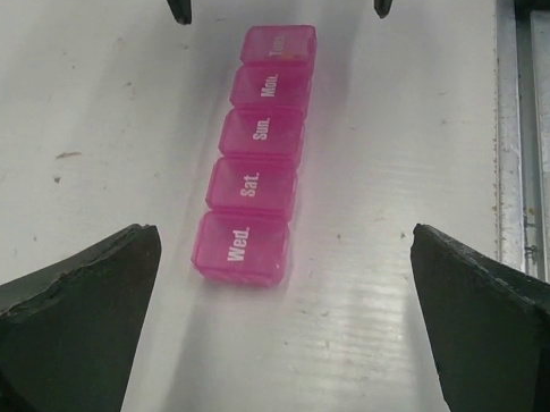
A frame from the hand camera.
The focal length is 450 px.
- From where this photo was taken, how far away is the pink pill-box strip at pixel (242,241)?
- about 7.5 inches
- How wide should I open the fingers to get around the pink pill-box strip at pixel (242,241)?
- about 1.6 inches
